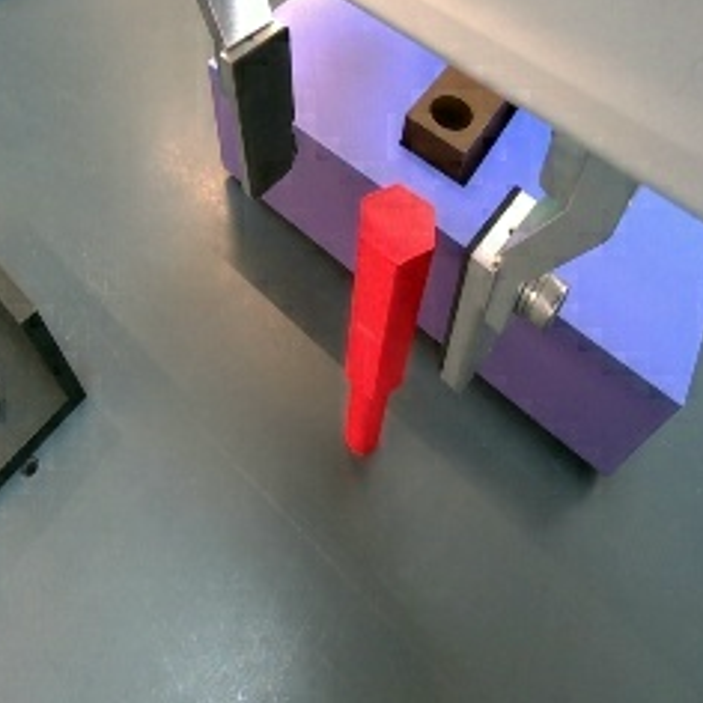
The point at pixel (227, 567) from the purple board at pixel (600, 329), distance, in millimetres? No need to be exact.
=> 156 millimeters
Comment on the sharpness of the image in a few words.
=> Slightly soft, but clear enough
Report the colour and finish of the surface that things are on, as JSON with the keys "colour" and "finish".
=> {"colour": "grey", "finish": "smooth, slightly shiny"}
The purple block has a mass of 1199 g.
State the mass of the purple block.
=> 1199 g
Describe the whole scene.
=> A red hexagonal peg with a narrower lower end appears between two gripper fingers, above a smooth grey surface. Behind it is a long purple block with a brown piece set in its top that has a round hole. Part of a dark, angular object shows at the left edge.
